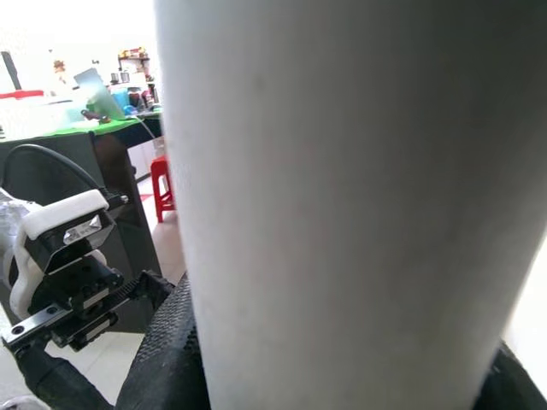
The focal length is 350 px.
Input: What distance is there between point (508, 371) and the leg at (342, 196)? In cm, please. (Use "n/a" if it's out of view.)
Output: ~5 cm
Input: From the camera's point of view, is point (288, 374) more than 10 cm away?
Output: no
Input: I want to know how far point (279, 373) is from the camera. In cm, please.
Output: ~6 cm
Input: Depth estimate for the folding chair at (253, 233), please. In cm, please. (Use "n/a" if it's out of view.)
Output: n/a
